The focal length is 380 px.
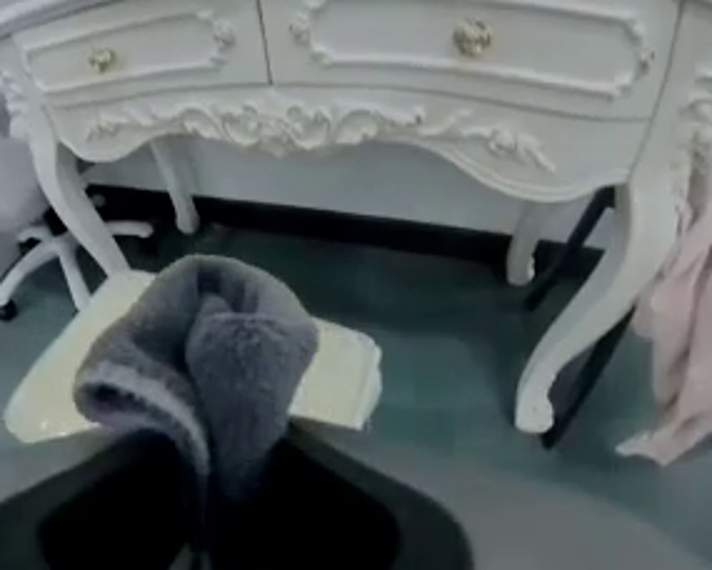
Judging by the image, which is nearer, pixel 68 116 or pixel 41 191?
pixel 68 116

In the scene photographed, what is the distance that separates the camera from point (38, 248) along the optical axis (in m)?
0.826

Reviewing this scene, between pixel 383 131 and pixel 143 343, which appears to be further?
pixel 383 131

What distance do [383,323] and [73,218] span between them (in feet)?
2.389

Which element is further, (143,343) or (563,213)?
(563,213)

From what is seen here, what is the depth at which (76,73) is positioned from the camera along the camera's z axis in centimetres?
34.2

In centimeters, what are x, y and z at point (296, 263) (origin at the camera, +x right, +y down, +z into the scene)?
(-16.2, -5.7, 104.0)

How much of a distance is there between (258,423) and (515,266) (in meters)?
0.980

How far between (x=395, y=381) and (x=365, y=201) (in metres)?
0.449

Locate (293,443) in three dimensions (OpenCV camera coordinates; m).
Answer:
(-0.013, 0.039, 0.089)

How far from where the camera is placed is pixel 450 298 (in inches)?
38.90

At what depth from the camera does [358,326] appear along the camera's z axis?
92.2cm

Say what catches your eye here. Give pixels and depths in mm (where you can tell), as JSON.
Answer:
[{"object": "white carved dressing table", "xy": [415, 43], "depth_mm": 317}, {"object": "grey cloth", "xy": [201, 351]}]

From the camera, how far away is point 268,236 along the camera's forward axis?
1.102 metres

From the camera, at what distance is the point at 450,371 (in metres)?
0.860

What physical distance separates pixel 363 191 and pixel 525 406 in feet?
1.970

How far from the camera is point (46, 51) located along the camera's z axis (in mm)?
315

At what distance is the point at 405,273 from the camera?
40.64 inches
